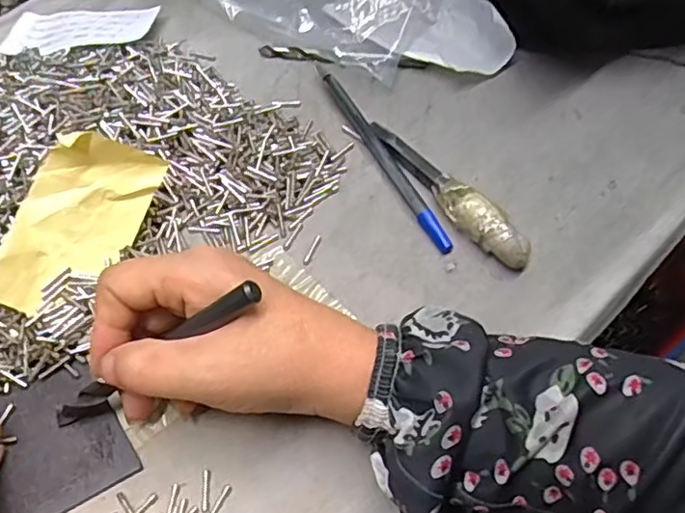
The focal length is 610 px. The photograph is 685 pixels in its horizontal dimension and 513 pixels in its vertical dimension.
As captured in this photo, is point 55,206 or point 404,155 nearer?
point 55,206

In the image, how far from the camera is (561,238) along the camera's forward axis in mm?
319

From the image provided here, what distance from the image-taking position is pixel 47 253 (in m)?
0.29

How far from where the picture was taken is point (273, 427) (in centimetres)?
27.0

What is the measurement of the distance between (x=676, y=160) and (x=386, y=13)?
0.606 feet

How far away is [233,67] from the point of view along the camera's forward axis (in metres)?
0.38

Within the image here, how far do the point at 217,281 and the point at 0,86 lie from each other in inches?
8.13

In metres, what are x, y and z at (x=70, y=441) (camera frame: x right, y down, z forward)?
(-0.122, 0.083, 0.263)

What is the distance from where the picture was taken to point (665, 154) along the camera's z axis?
346 mm

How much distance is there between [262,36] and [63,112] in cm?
13.2

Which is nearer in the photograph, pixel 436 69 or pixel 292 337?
pixel 292 337

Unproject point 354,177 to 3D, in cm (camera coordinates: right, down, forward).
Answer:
(0.6, -4.3, 33.7)

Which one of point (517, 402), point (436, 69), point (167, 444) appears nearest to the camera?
point (517, 402)

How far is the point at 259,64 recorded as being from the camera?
1.243ft

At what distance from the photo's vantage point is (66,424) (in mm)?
266

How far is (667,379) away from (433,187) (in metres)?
0.15

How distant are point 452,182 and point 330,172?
6.6 cm

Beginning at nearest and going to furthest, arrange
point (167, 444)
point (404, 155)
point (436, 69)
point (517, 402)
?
1. point (517, 402)
2. point (167, 444)
3. point (404, 155)
4. point (436, 69)

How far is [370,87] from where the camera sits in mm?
369

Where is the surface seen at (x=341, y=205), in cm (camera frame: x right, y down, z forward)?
(-0.1, -2.7, 32.8)

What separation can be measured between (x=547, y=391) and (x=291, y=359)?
96 millimetres

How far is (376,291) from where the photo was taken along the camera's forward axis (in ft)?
1.00

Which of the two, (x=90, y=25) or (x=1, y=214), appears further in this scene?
(x=90, y=25)
